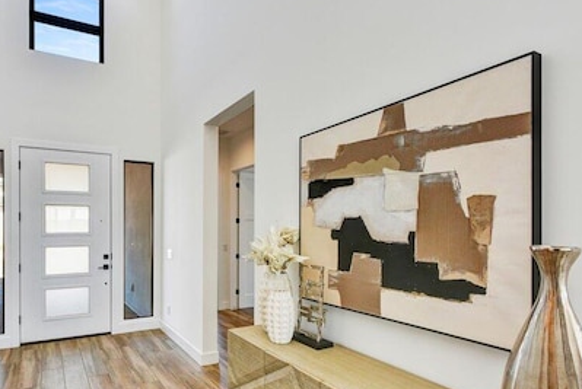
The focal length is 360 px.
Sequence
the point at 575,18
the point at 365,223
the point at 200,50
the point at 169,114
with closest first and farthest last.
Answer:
the point at 575,18 → the point at 365,223 → the point at 200,50 → the point at 169,114

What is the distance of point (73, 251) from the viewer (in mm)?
4114

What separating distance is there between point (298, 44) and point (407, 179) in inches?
48.5

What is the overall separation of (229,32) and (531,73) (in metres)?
2.51

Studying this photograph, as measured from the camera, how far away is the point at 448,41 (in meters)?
1.54

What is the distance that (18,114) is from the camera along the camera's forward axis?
3940 millimetres

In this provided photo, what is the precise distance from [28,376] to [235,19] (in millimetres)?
3668

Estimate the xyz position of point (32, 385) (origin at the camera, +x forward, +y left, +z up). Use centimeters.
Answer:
(276, 227, -167)

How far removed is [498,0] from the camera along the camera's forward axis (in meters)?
1.40

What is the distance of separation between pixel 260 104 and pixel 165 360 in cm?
271

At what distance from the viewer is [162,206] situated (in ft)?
15.4

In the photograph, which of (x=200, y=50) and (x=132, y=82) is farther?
(x=132, y=82)

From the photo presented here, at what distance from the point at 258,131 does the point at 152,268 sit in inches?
116

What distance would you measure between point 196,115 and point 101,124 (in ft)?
5.20

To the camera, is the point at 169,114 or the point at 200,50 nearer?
the point at 200,50

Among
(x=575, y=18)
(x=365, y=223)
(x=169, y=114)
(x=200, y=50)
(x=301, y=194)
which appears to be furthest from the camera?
(x=169, y=114)

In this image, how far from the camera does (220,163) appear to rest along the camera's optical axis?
238 inches

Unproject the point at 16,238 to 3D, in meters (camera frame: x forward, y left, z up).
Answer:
(3.75, 3.16, -0.50)

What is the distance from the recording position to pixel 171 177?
173 inches

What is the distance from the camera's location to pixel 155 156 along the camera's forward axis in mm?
4806

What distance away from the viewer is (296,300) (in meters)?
2.17

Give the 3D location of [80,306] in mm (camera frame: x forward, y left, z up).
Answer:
(4089, 2623, -1399)

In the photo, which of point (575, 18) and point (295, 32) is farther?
point (295, 32)
